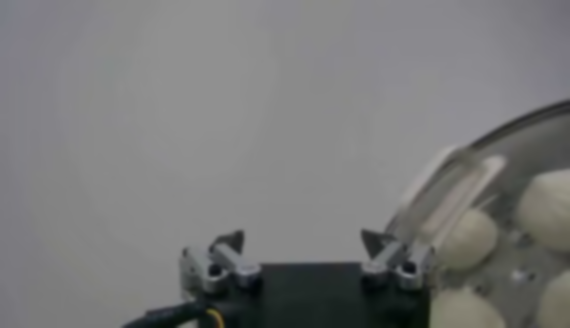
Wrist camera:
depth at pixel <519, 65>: 0.614 meters
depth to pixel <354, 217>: 0.594 meters
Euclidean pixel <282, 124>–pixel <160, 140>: 0.247 meters
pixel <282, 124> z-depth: 0.594 meters
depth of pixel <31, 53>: 0.583 meters
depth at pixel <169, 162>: 0.586 meters
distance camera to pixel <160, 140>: 0.588 meters
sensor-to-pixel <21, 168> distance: 0.575 meters
